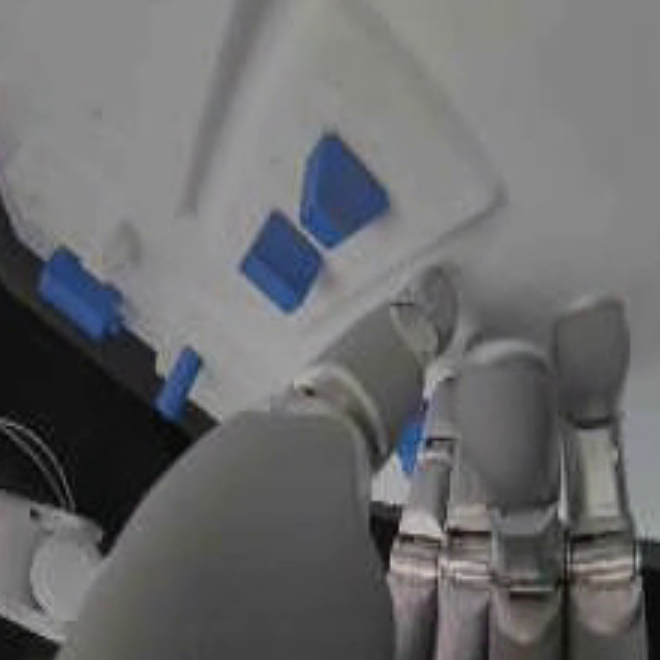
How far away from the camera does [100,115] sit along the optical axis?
0.139 metres

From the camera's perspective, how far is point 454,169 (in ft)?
0.302

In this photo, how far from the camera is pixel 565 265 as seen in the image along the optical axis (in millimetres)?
100

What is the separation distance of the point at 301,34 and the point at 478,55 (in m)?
0.040

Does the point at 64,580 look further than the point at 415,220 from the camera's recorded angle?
Yes

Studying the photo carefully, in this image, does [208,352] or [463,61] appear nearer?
[463,61]

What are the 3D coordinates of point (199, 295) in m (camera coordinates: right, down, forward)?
(-0.072, -0.017, 0.225)

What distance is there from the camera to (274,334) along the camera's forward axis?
21.1 cm

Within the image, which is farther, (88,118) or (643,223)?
(88,118)

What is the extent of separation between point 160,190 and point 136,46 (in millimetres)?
56

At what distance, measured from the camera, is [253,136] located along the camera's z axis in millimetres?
124

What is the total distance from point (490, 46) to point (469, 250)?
4.9 centimetres

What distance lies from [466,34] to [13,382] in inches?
48.69

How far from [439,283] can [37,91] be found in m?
0.170

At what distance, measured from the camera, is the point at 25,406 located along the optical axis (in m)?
0.935

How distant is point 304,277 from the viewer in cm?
13.2

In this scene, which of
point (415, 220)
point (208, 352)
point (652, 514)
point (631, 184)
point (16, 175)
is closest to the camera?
point (631, 184)

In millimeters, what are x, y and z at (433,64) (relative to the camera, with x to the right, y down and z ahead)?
(22, -48, 85)

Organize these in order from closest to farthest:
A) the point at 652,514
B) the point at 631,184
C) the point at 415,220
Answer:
the point at 631,184 → the point at 415,220 → the point at 652,514

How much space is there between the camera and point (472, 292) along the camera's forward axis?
124 mm

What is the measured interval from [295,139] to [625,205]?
0.082 meters

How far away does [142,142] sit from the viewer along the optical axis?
0.463 ft

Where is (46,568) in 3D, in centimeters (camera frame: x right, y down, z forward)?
(-28.8, 16.9, 31.7)
